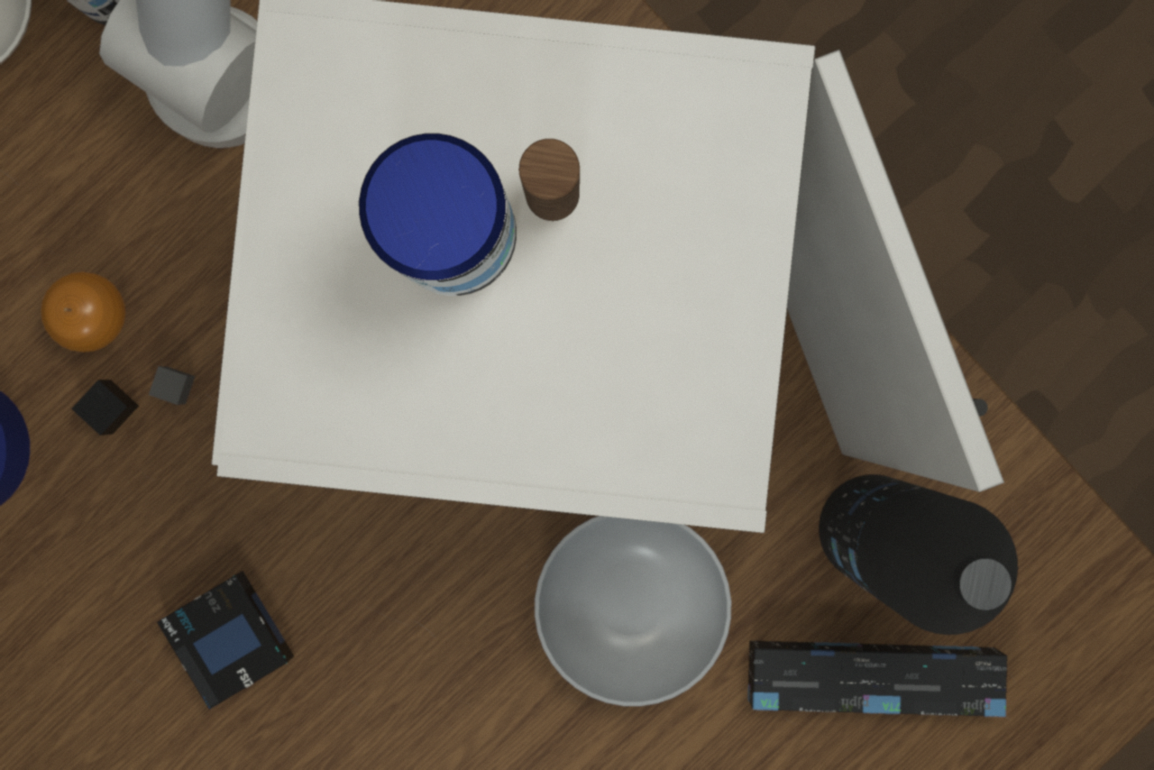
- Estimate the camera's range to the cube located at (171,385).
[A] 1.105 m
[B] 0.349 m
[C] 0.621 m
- [A] 1.105 m
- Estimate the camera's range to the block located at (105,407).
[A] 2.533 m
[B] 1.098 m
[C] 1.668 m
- [B] 1.098 m
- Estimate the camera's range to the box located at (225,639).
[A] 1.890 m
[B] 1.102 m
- [B] 1.102 m
